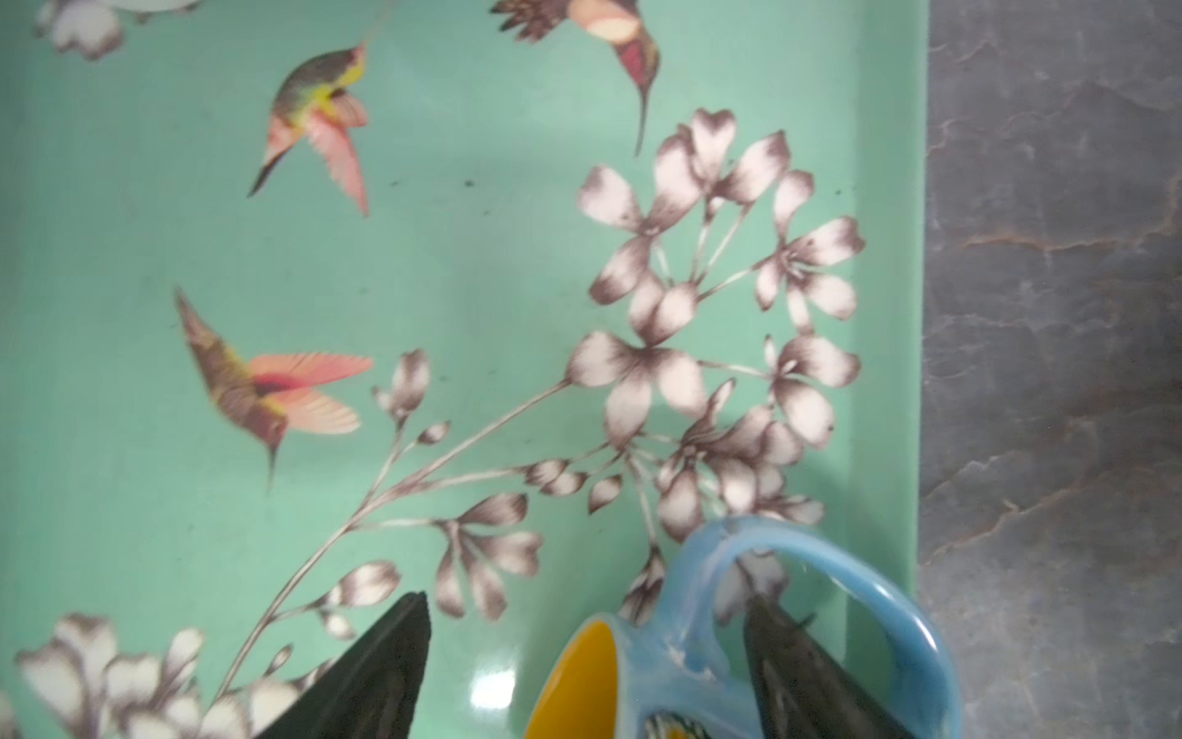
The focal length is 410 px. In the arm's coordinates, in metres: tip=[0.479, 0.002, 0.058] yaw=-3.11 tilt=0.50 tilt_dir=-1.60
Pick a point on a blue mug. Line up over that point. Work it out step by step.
Blue mug: pixel (630, 675)
Where the gripper would land: (578, 539)
Offset right in the image ≈ 0.011 m
Offset up in the image ≈ -0.018 m
Image right, in the arm's axes = (cos(yaw), sin(yaw)) = (cos(-3.11), sin(-3.11)) = (-1.000, -0.032)
Image up, in the arm's axes = (-sin(yaw), cos(yaw)) = (0.032, -1.000)
Move = offset right × image right + offset up × image up = 0.011 × (-1.000, -0.032) + (-0.018) × (0.032, -1.000) = (-0.012, 0.018) m
New position = tip + move = (0.479, 0.002) + (-0.012, 0.018) = (0.467, 0.020) m
Length of the move = √((-0.012)² + 0.018²) = 0.022 m
Lined up before moving (within 0.02 m)? 0.022 ≥ 0.02, so no
